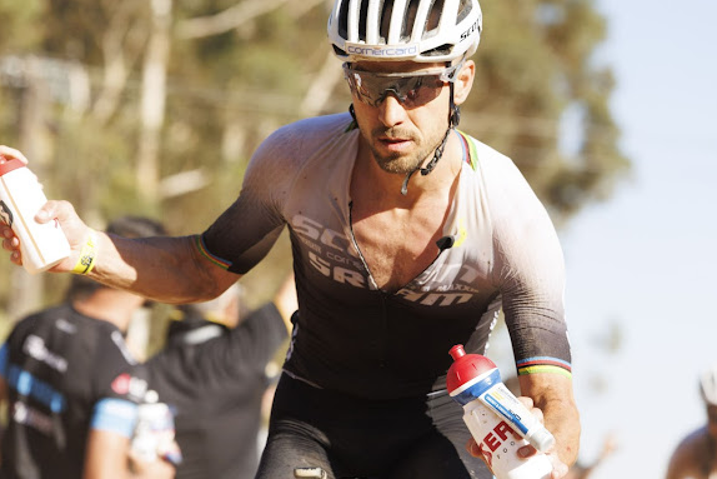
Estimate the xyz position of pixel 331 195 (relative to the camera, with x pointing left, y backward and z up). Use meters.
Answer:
(0.09, -8.99, 0.14)

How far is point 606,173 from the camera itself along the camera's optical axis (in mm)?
76502

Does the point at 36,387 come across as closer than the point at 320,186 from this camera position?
No

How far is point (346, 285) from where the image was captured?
29.5ft

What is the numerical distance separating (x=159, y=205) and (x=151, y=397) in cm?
4869

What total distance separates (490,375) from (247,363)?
8.01 meters

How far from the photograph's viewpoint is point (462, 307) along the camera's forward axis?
8.93 m

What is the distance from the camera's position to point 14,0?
55224mm

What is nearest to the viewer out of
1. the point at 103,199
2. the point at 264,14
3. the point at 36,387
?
the point at 36,387

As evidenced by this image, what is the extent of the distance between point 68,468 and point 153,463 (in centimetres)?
53

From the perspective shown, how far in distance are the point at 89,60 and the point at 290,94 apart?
4.87 meters

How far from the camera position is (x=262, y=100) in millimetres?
65293

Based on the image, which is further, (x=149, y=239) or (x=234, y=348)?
(x=234, y=348)

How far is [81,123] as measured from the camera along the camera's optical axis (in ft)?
190

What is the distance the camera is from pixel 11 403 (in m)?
14.9

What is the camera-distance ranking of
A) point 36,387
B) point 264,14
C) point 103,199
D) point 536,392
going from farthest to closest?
point 264,14 → point 103,199 → point 36,387 → point 536,392

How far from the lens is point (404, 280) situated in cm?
887

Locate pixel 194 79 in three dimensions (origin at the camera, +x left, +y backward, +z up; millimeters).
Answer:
(4165, -68941, 4054)

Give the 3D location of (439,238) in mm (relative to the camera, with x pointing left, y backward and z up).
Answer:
(-261, -8787, 4)

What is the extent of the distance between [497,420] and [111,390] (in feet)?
23.4

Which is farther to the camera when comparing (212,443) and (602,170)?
(602,170)

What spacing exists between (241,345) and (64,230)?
6.35 metres

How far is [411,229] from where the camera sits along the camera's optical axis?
29.1ft
